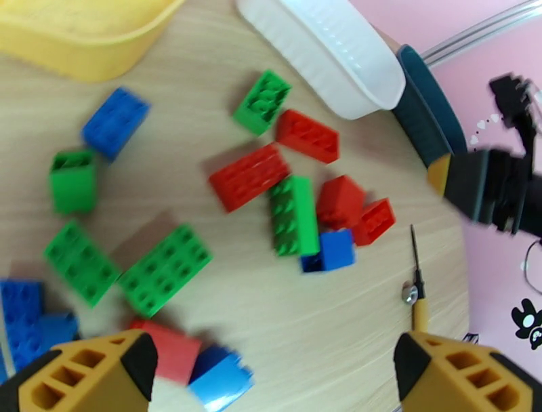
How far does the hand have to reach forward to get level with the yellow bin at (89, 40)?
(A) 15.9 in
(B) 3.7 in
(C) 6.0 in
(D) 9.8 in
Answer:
B
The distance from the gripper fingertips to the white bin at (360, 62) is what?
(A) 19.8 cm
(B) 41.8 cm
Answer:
B
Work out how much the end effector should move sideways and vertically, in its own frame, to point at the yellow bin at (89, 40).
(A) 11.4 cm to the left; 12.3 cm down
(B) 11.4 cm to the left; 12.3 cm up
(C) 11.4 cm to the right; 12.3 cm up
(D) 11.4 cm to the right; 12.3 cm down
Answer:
B
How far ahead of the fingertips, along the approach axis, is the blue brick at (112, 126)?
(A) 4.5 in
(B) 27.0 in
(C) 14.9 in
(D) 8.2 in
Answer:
A
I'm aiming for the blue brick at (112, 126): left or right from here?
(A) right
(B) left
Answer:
B
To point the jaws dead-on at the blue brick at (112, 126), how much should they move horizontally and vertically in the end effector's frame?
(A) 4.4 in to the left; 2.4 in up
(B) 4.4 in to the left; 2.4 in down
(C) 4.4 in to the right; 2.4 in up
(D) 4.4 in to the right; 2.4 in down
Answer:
A
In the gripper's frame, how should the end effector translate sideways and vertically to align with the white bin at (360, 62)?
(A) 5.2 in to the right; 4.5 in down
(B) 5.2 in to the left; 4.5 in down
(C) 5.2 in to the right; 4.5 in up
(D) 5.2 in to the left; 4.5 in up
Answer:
C
